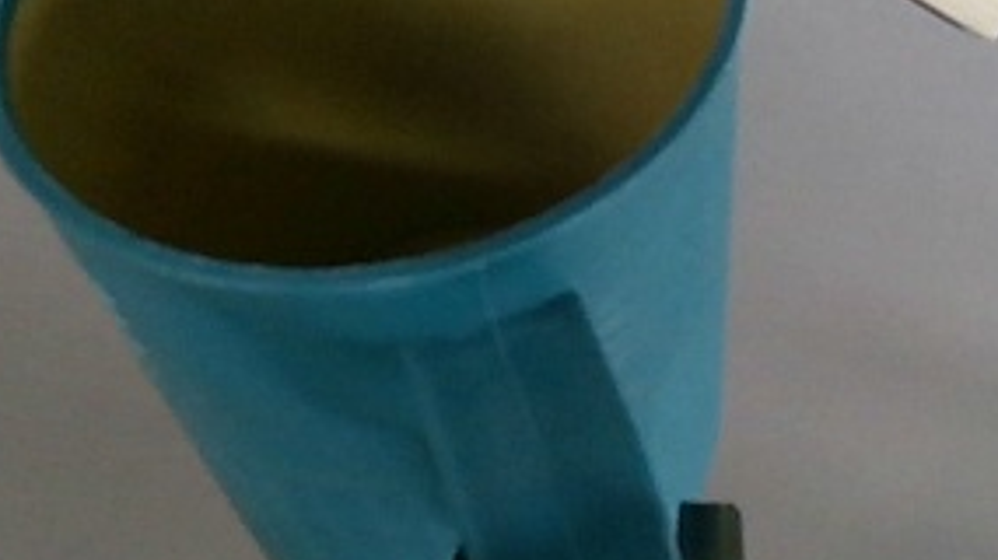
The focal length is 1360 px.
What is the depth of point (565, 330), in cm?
12.1
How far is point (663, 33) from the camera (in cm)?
16.9
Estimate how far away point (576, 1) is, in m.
0.177
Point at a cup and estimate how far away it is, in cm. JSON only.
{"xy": [362, 54], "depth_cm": 18.5}
